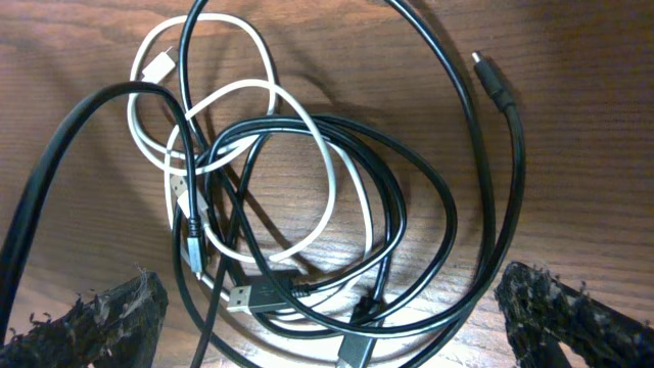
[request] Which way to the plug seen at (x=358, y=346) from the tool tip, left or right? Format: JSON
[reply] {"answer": "right"}
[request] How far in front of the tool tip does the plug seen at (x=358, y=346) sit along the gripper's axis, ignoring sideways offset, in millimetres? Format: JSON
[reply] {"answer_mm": 38}
